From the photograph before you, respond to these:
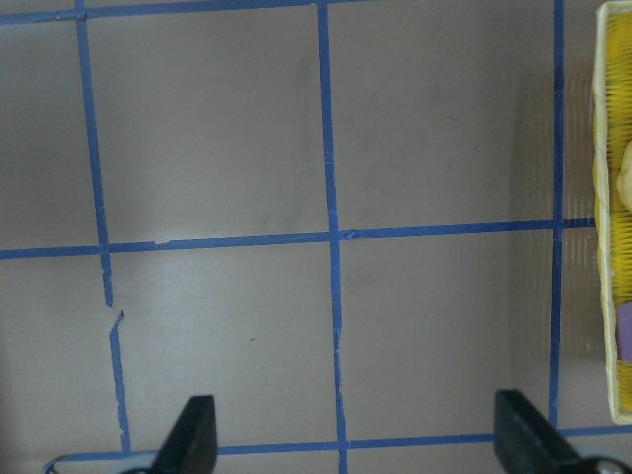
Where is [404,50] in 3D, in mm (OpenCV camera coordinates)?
(87, -188, 458)

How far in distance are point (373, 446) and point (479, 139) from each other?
13.96 inches

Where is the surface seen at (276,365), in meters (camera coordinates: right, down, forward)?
(-0.044, 0.140, 0.503)

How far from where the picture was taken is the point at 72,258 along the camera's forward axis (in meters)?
0.49

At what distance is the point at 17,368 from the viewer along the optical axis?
50.4 centimetres

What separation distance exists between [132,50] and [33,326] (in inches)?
12.29

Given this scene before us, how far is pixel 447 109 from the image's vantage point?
466 millimetres

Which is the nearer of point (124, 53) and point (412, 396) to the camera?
point (124, 53)

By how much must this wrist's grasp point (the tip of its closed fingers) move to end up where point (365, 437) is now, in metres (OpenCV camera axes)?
(0.042, 0.166, 0.355)

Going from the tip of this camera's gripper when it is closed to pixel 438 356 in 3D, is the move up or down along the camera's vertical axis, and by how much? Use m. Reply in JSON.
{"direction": "down", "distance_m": 0.072}

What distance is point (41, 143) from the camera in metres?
0.47

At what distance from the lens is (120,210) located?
0.48 metres

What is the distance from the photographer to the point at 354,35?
1.496 ft

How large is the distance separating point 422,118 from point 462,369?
274 millimetres

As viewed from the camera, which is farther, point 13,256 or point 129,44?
point 13,256

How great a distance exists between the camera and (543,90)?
0.46 meters

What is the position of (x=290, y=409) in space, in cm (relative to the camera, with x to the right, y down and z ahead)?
(-2.9, 19.0, 51.0)

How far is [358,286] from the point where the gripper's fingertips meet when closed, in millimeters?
332

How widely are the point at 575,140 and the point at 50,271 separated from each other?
56.6 cm

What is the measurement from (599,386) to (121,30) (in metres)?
0.63

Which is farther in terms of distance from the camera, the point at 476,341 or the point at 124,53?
the point at 476,341

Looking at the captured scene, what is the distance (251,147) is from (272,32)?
0.378 ft

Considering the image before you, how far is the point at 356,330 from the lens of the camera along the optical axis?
498 millimetres

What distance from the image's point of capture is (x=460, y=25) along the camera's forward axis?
455 mm

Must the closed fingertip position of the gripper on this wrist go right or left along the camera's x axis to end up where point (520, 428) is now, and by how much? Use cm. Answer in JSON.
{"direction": "right", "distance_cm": 4.4}
